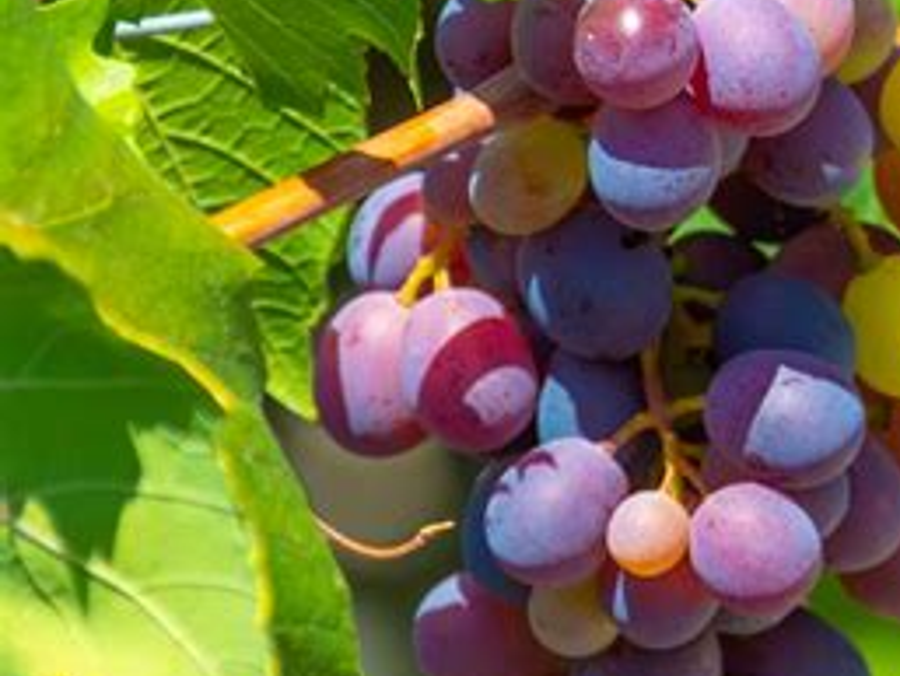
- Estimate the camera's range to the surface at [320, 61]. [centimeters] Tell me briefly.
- The z-distance from the camera to the surface at [320, 61] is 65.4 cm.
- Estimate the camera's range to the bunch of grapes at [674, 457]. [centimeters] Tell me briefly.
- The z-distance from the camera to the bunch of grapes at [674, 457] is 64.5 cm.
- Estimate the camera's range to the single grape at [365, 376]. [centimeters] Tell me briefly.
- The z-distance from the camera to the single grape at [365, 376] is 66.0 cm.
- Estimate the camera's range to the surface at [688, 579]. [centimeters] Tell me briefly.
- The z-distance from the camera to the surface at [688, 579] is 64.0 cm.
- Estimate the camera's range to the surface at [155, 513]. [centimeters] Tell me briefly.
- The z-distance from the camera to the surface at [155, 513] is 57.3 cm.
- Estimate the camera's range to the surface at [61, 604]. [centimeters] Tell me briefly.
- The z-distance from the camera to the surface at [61, 604] is 58.0 cm.
